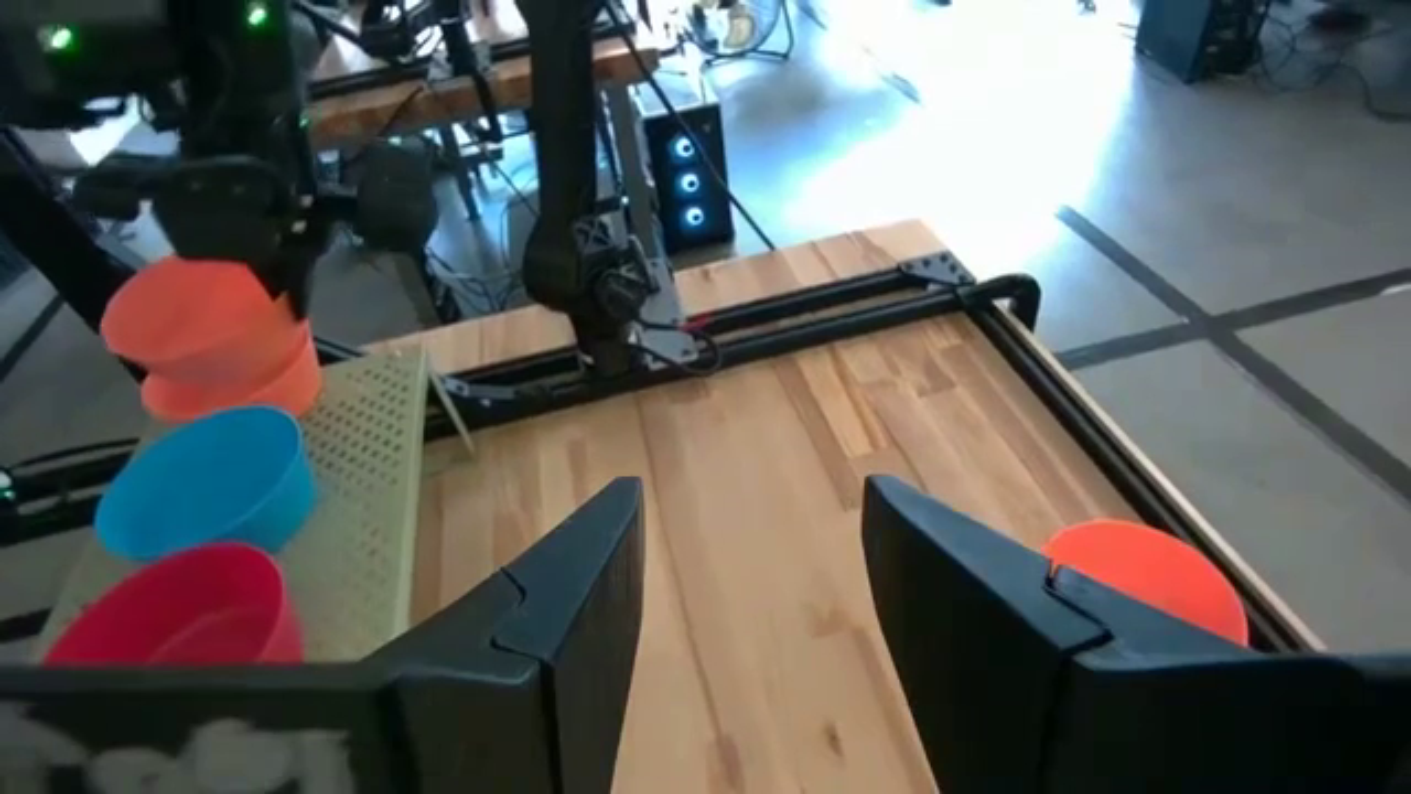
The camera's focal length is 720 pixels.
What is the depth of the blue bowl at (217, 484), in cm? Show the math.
True size: about 12.4 cm
Opposite edges: (108, 490), (313, 476)
Size in the image = sqrt((313 - 108)^2 + (490 - 476)^2) = 205 px
Depth = focal length * true size / size in the image = 720 * 12.4 / 205 = 43.6 cm
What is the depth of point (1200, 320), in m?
1.913
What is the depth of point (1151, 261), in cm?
212.8
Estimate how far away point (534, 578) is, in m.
0.073
